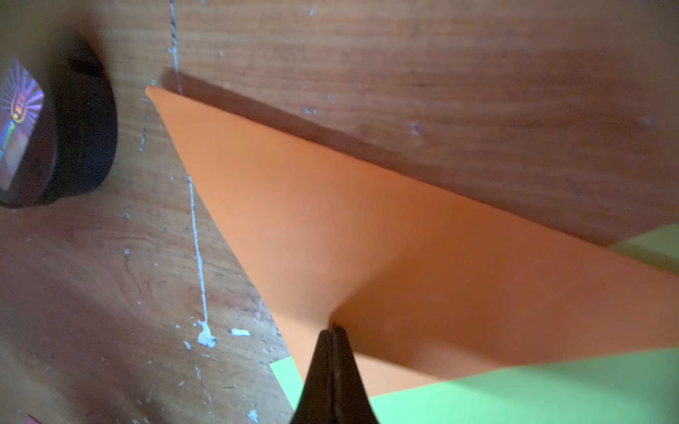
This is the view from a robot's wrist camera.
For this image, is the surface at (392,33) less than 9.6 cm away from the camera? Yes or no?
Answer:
yes
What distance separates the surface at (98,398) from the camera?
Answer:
16.0 cm
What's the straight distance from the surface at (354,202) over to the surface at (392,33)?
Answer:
5.3 cm
